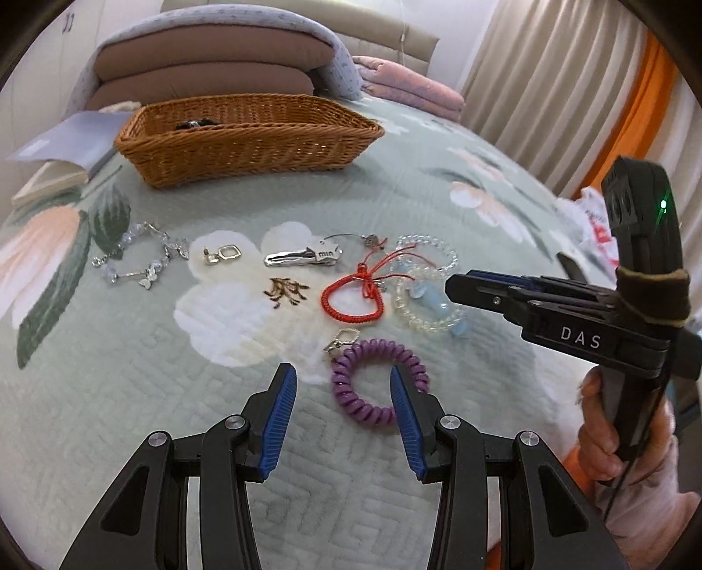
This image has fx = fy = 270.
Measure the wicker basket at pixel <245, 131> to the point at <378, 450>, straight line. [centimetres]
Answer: 24.8 centimetres
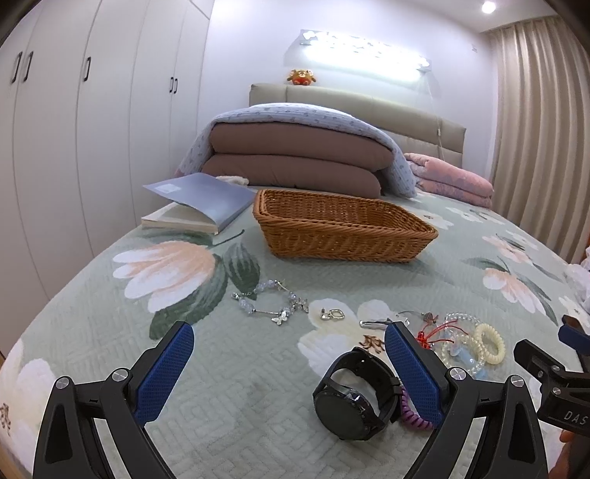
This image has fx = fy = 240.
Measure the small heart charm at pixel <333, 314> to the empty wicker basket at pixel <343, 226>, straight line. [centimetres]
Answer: 11.1 centimetres
